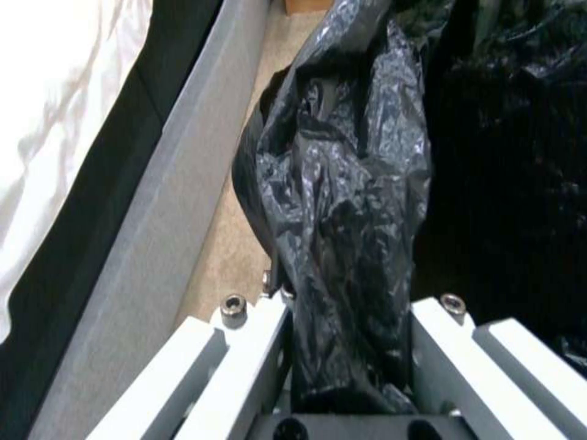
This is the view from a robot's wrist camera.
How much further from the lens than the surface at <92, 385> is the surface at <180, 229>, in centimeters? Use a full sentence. From the camera, the surface at <180, 229> is more distant than the surface at <92, 385> by 17.2 cm.
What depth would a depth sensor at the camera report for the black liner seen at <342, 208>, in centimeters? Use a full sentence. The z-distance from the camera to the black liner seen at <342, 208> is 9.3 cm.
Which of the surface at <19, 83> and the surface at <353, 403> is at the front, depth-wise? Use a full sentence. Weighing the surface at <19, 83> against the surface at <353, 403> for camera distance, the nearer is the surface at <353, 403>.
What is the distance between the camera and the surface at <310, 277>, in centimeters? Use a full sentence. In this image, the depth of the surface at <310, 277> is roughly 9.2 cm.
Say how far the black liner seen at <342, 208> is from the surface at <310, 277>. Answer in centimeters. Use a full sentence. As the crow flies, the black liner seen at <342, 208> to the surface at <310, 277> is 1.9 cm.
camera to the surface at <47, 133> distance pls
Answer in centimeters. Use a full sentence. The estimated depth of the surface at <47, 133> from the camera is 27.7 cm.
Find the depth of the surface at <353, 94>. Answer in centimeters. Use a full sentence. The surface at <353, 94> appears at a camera distance of 11.3 cm.
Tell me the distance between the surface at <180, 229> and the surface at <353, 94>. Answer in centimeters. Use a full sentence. Measured in 3D, the distance from the surface at <180, 229> to the surface at <353, 94> is 48.9 cm.
